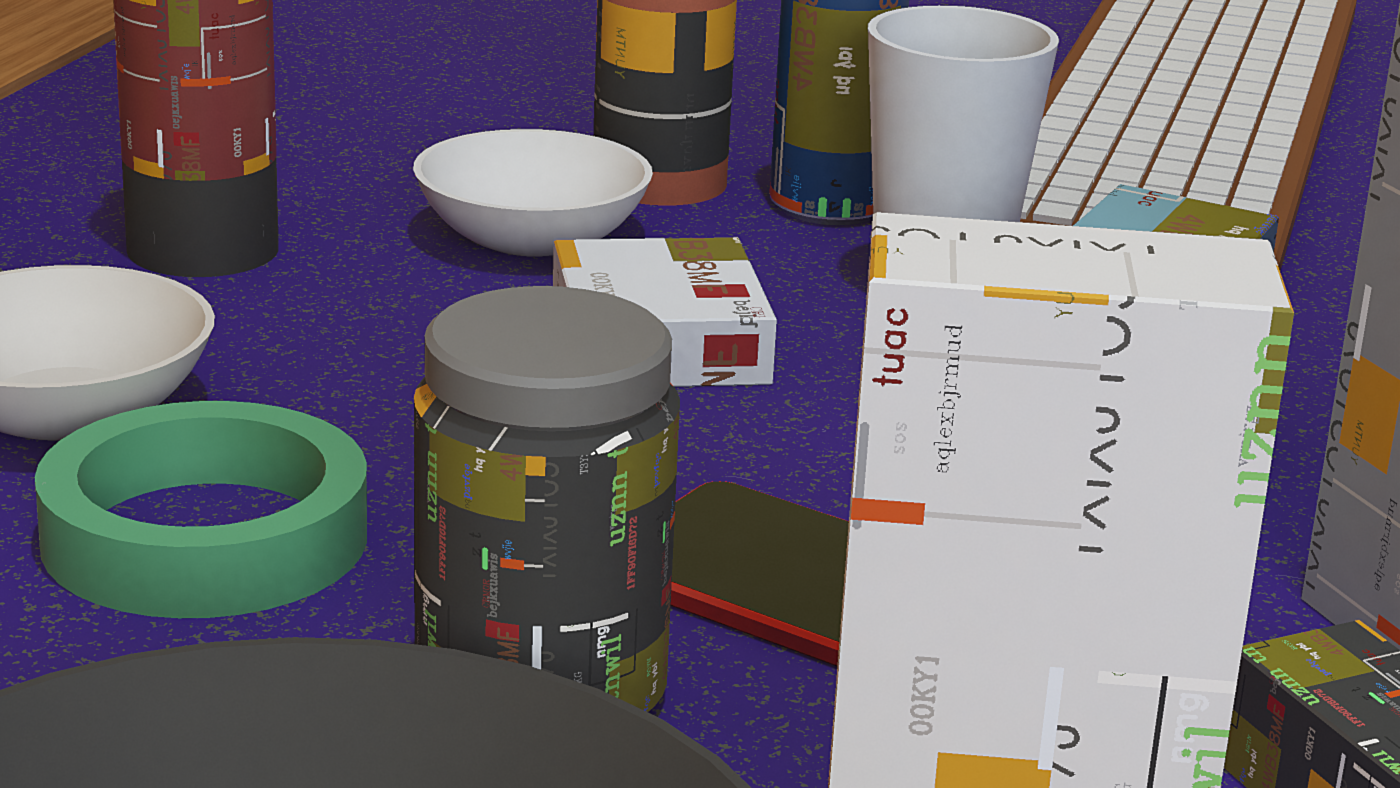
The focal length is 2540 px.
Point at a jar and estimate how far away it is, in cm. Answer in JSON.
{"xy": [548, 486], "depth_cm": 65.7}
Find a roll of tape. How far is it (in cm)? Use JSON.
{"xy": [208, 555], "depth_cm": 74.5}
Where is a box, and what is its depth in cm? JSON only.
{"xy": [686, 299], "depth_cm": 92.4}
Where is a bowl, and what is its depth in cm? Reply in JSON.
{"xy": [92, 343], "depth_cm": 90.6}
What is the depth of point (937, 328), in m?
0.53
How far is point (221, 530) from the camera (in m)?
0.75
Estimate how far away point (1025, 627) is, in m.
0.55
